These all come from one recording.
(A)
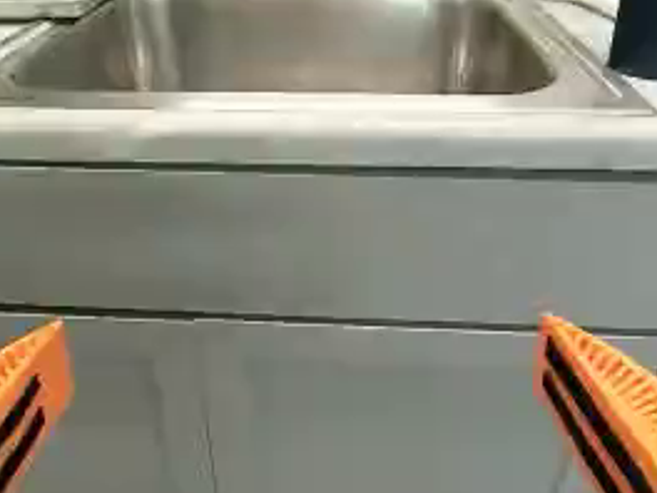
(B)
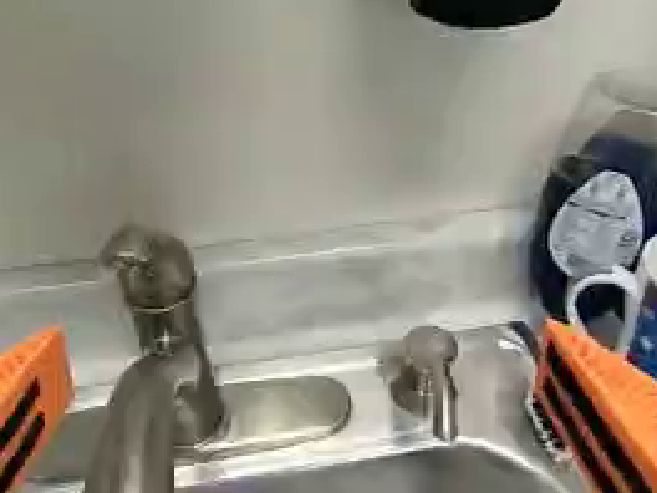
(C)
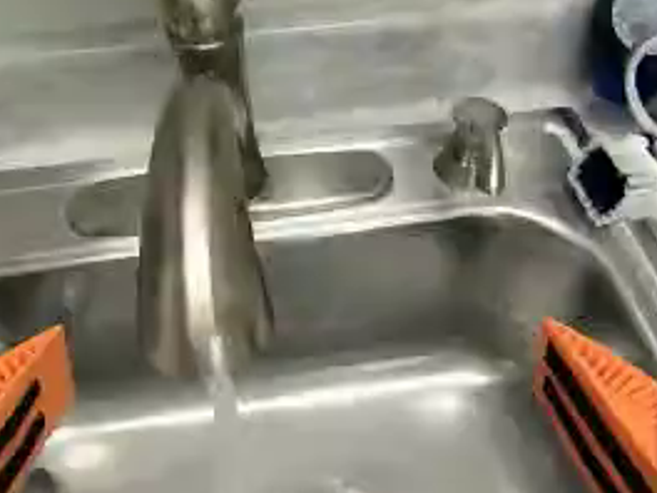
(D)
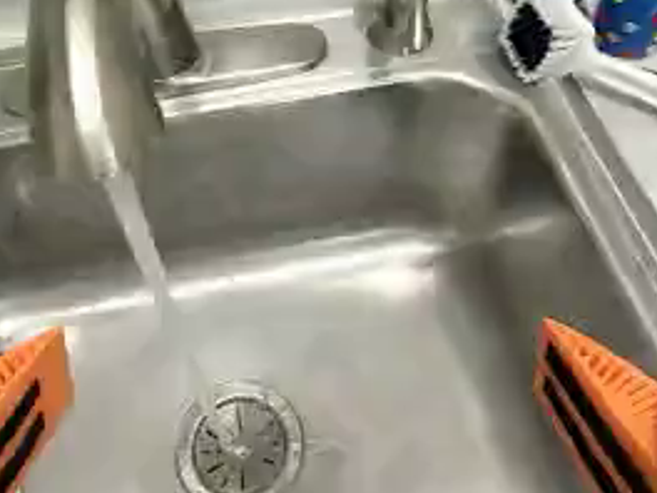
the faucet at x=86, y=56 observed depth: 206 mm
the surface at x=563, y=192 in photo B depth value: 472 mm
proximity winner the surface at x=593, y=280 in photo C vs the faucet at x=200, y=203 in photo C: the faucet at x=200, y=203 in photo C
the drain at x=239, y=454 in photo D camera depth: 540 mm
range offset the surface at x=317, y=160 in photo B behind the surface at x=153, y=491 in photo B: 230 mm
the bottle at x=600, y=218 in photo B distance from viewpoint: 460 mm
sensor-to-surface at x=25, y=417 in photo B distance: 156 mm
